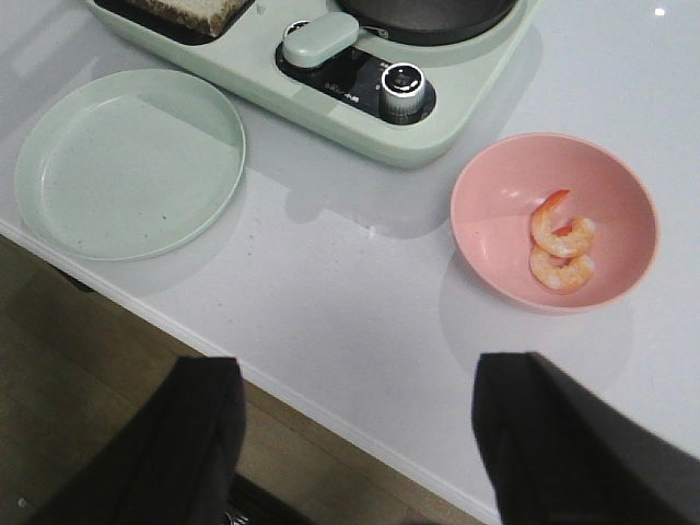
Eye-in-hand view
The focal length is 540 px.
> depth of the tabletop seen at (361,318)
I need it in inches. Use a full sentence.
The range from the camera to the tabletop seen at (361,318) is 15.6 inches.
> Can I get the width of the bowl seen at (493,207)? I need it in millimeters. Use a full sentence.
Side to side, the width of the bowl seen at (493,207) is about 132 millimeters.
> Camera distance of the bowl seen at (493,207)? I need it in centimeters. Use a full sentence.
Relative to the camera, the bowl seen at (493,207) sits at a depth of 40.7 centimeters.
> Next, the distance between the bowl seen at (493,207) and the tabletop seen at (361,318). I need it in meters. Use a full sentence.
The 3D distance between the bowl seen at (493,207) and the tabletop seen at (361,318) comes to 0.131 meters.
